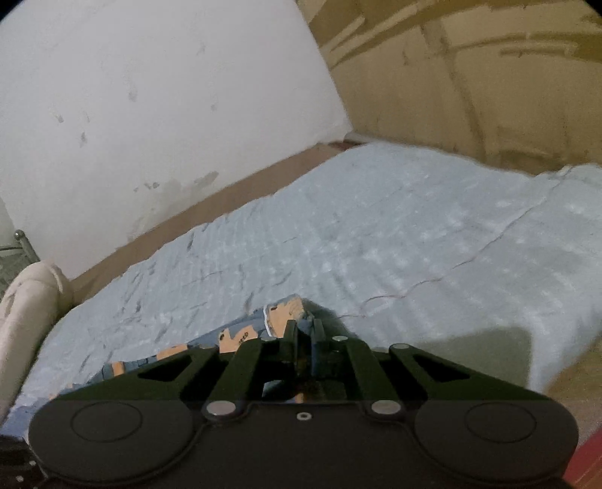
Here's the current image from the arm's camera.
pale blue textured cover pixel: (376, 233)
depth reading for the spot at pixel (379, 252) (cm): 29.0
the spot at pixel (430, 296) vs the spot at pixel (231, 299) farther: spot at pixel (231, 299)
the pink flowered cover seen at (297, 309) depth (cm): Pink flowered cover not found
